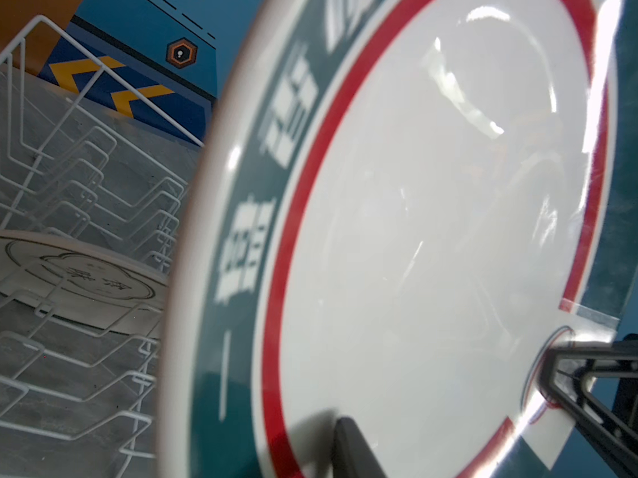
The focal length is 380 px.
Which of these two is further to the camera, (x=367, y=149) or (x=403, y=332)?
(x=403, y=332)

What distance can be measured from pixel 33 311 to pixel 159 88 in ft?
1.198

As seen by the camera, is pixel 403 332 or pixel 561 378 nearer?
pixel 403 332

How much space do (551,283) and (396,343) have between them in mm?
98

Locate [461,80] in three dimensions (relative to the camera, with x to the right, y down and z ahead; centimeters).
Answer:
(3.4, -3.7, 9.6)

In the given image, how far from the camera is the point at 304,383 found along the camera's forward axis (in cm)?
8.7

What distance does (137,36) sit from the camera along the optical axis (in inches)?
18.23

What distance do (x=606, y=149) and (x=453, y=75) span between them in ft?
0.366

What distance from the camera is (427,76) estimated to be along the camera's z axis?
0.282ft

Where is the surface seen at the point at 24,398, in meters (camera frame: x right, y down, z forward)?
(-0.222, 0.112, 0.266)

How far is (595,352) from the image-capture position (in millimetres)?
172

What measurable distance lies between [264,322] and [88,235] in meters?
0.386

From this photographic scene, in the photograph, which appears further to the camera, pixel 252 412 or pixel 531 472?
pixel 531 472

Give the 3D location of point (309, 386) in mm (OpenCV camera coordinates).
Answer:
(-3, 31, 88)

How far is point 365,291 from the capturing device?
3.71 inches

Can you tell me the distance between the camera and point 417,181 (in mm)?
95

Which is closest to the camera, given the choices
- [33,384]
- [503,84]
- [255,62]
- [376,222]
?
[255,62]

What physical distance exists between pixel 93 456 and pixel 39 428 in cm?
4.6

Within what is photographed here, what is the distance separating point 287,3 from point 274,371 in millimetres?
60

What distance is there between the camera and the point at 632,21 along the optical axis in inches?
5.45

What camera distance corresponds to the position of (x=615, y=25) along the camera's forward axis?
135 mm

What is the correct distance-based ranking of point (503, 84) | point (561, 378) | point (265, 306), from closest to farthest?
point (265, 306)
point (503, 84)
point (561, 378)

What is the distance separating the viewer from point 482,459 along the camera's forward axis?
0.160 m
